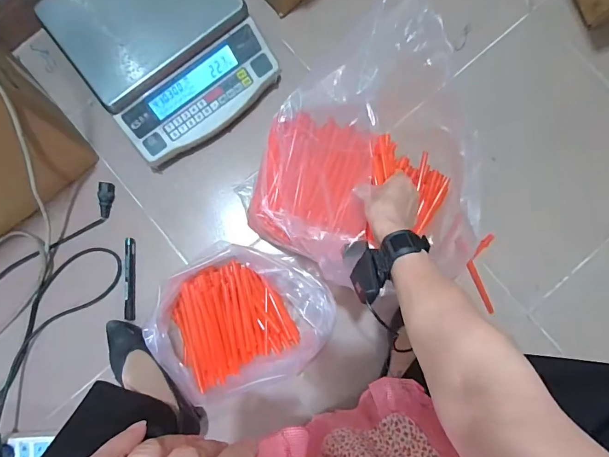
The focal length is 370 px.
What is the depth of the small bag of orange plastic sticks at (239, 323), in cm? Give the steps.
Edges: (167, 372), (316, 275)
True size ≈ 29.3 cm
Apparent size = √((316 − 167)² + (372 − 275)²) = 178 px
Depth = focal length × true size ÷ apparent size = 370 × 29.3 ÷ 178 = 60.9 cm
